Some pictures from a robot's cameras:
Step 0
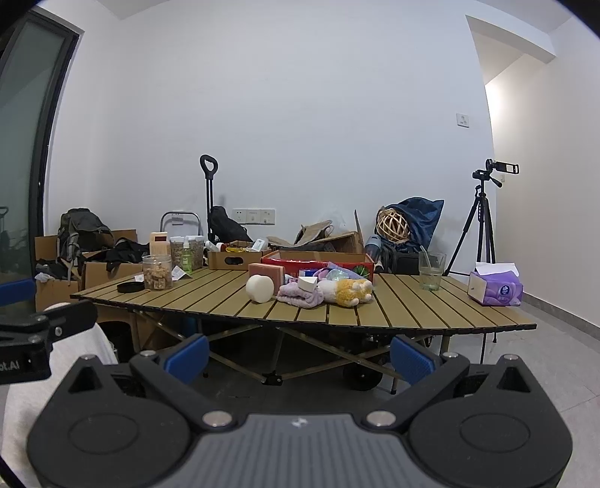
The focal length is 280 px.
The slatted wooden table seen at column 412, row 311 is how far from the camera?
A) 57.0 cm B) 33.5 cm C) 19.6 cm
A
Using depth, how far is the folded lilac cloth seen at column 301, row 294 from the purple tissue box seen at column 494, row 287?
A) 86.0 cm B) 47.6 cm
B
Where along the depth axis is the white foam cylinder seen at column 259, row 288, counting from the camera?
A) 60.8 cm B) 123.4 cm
A
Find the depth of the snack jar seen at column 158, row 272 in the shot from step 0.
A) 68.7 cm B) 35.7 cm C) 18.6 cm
A
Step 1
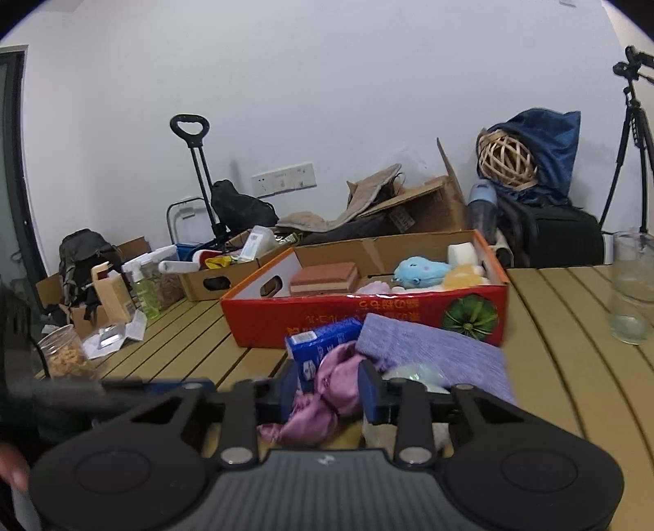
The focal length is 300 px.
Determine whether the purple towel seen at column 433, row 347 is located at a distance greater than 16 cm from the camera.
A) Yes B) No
A
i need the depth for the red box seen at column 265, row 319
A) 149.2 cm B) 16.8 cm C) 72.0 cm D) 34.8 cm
D
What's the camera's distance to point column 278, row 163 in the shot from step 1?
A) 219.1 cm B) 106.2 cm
B
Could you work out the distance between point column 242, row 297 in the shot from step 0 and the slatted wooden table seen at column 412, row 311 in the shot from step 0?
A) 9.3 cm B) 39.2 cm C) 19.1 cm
B
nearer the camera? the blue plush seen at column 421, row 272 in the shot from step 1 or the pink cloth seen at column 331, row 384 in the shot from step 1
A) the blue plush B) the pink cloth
B
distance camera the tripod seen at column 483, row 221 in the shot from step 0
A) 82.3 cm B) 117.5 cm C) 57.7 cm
B
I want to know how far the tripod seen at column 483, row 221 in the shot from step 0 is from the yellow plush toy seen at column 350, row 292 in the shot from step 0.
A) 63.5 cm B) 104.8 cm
B
